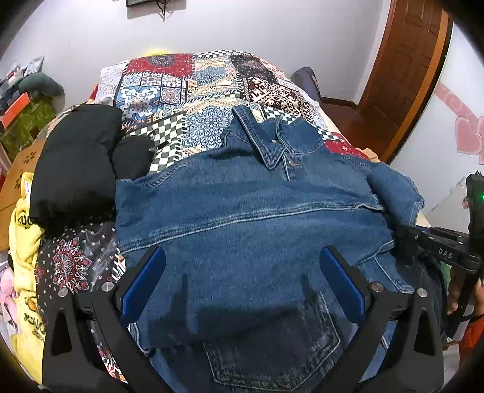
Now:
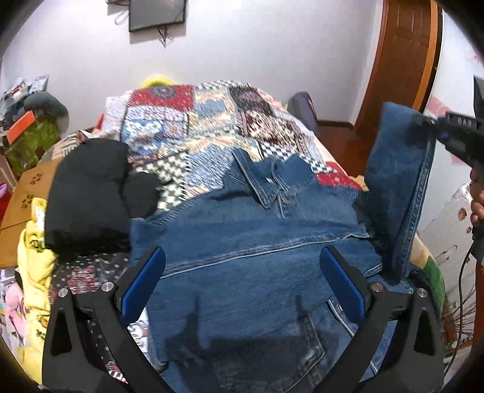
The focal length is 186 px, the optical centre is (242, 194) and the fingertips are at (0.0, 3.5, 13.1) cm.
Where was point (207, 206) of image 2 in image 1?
[203, 165]
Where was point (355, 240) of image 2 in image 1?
[367, 211]
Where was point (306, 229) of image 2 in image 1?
[315, 194]
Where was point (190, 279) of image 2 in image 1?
[182, 246]
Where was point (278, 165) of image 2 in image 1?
[283, 126]
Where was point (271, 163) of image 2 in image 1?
[275, 123]
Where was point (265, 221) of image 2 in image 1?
[269, 183]
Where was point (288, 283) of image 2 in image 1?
[298, 253]
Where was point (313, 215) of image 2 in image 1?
[322, 181]
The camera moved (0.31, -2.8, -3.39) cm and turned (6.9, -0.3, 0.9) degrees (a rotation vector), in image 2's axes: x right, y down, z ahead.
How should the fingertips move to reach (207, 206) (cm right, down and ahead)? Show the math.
Same point in image 1: (203, 165)
Lens distortion: small
With the camera's turn undone = (203, 165) rotated by (-6.9, 0.3, -0.9) degrees = (204, 188)
Shift in y = 188 - 206 = -18 px
Pixels from centre = 188 - 194 = -6 px
Depth = (focal length · move down - pixels from centre · move ahead) / shift = (186 · (-2.8) - (-6) · (-3.39)) / (-18) = (-520.8 - 20.34) / (-18) = -541.14 / (-18) = 30.1 cm
Right of the camera = (x - centre x) · depth / focal length = (207 - 242) · 30.1 / 186 = -5.7 cm
Down from the camera = (y - centre y) · depth / focal length = (206 - 194) · 30.1 / 186 = 1.9 cm
From the fingertips = (right, down, depth) - fingertips = (-5.7, 1.9, 30.1) - (0.0, 3.5, 13.1) = (-5.7, -1.6, 17.0) cm
Between the fingers? no
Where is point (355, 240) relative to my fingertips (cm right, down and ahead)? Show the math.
Same point in image 1: (367, 211)
Lens distortion: too large to triangulate
Depth by eye ≈ 28.3 cm
Right of the camera ≈ 20.5 cm
Down from the camera ≈ 8.2 cm
From the fingertips = (right, down, depth) - fingertips = (20.5, 8.2, 28.3) - (0.0, 3.5, 13.1) = (20.5, 4.7, 15.2) cm
Between the fingers? no
